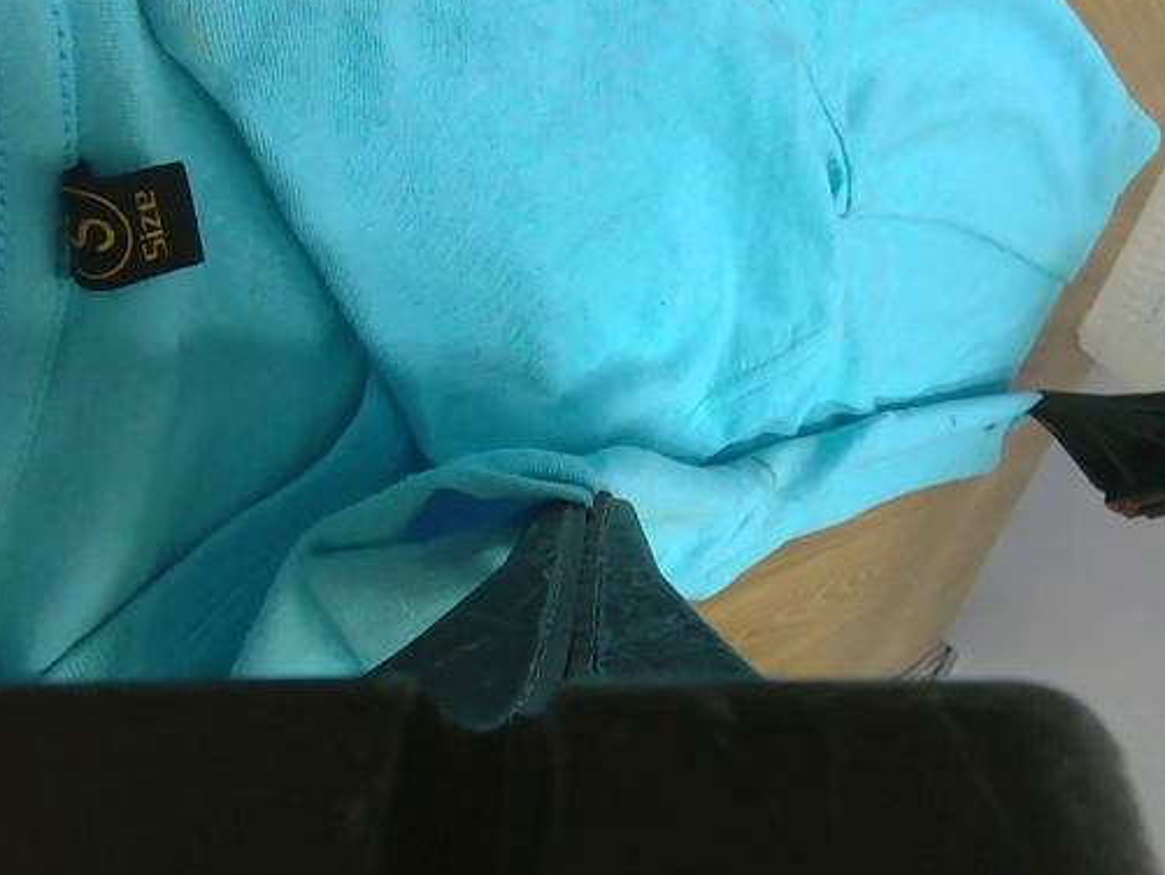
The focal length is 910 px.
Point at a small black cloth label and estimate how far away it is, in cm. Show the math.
Position in the image: (133, 222)
Opposite edges: (128, 175), (139, 279)
Size in the image = √((139 - 128)² + (279 - 175)²) = 105 px
Physical size ≈ 1.4 cm
Distance = focal length · physical size / size in the image = 910 · 1.4 / 105 = 12.1 cm
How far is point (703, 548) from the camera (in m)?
0.285
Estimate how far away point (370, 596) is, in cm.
15.6
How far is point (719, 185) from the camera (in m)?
0.215
